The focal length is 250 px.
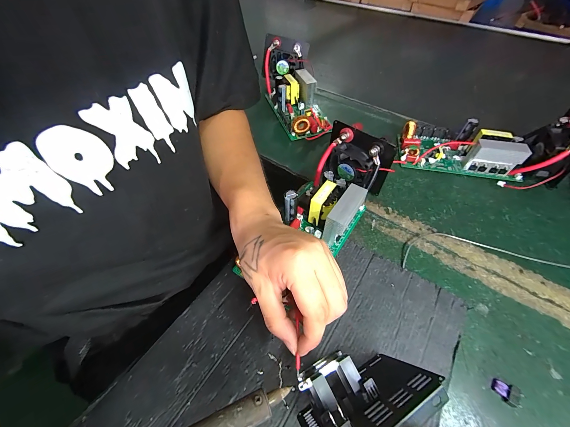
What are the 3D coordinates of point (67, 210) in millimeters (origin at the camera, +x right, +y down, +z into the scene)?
(-161, -2, 182)

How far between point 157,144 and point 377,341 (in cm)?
28.3

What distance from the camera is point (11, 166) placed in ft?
0.484

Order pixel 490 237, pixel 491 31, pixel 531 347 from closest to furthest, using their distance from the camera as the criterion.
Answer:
pixel 531 347 < pixel 490 237 < pixel 491 31

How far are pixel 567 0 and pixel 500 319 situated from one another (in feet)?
4.705

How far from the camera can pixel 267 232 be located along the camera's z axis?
22.7 cm

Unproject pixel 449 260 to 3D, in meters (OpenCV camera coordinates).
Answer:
(0.209, 0.060, 0.315)

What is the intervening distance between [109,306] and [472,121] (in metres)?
0.583

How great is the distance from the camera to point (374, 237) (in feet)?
1.106

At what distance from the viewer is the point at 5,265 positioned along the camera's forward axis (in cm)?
17.5

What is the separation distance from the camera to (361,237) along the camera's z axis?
1.104ft

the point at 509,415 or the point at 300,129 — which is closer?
the point at 509,415

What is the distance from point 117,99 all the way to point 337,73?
1354mm

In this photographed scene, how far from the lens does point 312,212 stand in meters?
0.319

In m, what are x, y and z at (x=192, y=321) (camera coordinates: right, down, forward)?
(-0.101, 0.118, 0.269)

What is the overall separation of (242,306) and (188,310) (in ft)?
0.195

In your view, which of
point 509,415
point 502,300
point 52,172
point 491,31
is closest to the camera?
point 52,172

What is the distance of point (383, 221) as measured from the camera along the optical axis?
1.155 ft

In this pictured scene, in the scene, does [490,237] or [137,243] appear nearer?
[137,243]

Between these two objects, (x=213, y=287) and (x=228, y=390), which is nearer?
(x=228, y=390)

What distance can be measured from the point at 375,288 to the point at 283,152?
284 millimetres

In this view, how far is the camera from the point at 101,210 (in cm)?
19.9

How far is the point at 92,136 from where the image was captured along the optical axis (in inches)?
6.67
